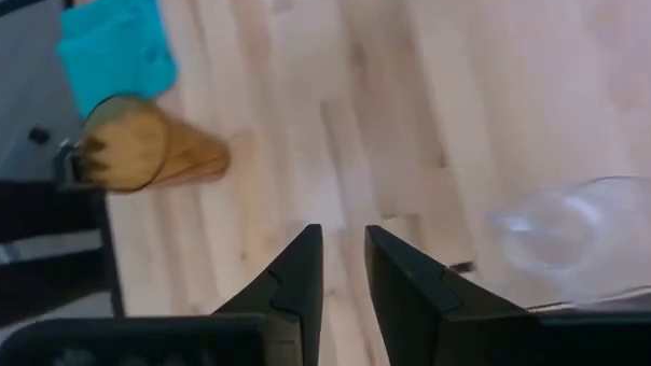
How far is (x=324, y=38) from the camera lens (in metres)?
0.44

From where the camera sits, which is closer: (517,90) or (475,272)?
(517,90)

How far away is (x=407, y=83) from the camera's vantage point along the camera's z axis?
0.42m

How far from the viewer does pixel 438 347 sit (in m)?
0.06

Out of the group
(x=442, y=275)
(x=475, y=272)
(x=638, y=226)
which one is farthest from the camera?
(x=475, y=272)

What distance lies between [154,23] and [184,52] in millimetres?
57

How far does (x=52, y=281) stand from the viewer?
43.05 inches

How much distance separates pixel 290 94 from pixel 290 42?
0.07 meters

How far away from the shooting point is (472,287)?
6.9cm

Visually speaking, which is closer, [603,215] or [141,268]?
[603,215]

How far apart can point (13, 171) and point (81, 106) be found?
1.54m

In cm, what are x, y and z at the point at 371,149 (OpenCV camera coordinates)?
(5.5, -4.1, 42.5)

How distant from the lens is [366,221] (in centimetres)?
42.3

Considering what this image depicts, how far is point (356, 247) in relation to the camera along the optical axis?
1.391 ft

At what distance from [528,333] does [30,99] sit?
2.09m

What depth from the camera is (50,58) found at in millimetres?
1560

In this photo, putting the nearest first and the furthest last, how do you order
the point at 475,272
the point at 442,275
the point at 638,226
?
1. the point at 442,275
2. the point at 638,226
3. the point at 475,272

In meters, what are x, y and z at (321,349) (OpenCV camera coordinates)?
(-0.005, 0.202, 0.426)

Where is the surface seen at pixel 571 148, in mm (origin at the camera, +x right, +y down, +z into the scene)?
(176, -25, 252)

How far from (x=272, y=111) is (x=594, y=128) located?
0.33 m

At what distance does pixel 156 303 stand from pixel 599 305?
476 millimetres

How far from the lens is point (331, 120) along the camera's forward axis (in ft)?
1.42
